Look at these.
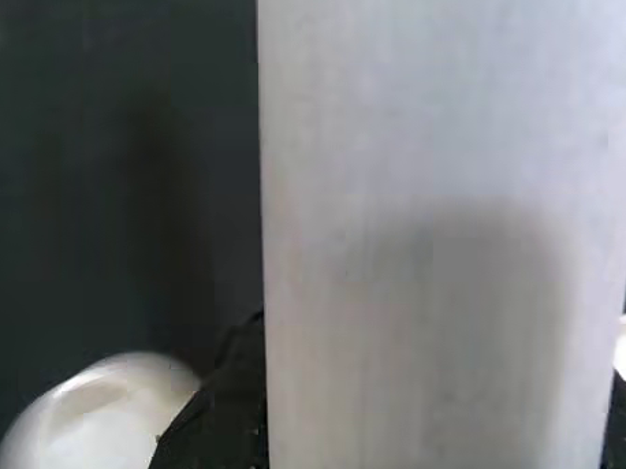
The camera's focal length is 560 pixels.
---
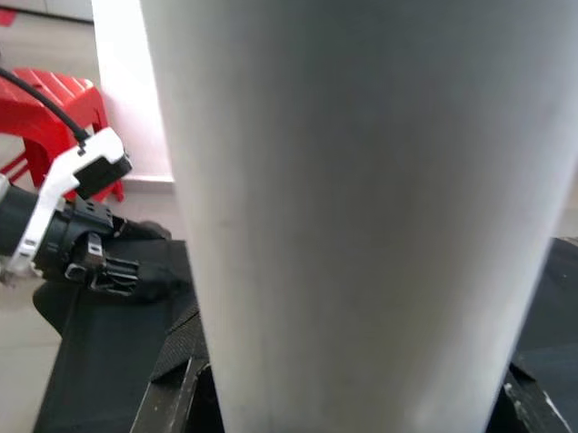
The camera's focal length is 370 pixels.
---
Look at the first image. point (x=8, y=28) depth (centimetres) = 30.2
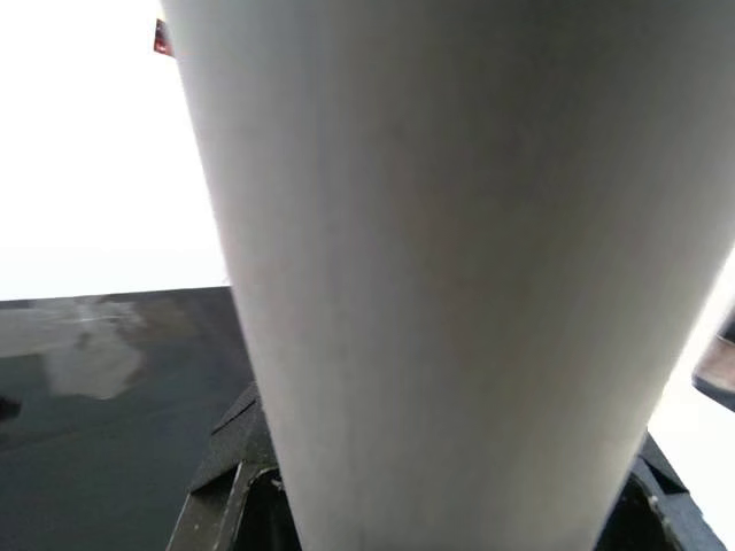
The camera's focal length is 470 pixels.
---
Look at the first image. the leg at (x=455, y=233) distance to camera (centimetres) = 5.1
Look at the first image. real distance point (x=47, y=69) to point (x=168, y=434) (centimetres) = 27.2
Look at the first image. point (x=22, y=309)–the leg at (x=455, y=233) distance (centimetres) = 22.4
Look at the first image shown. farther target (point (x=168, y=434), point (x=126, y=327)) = point (x=126, y=327)
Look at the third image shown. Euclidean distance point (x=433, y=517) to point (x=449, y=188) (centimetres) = 4.4
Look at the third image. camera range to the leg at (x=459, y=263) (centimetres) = 4.4
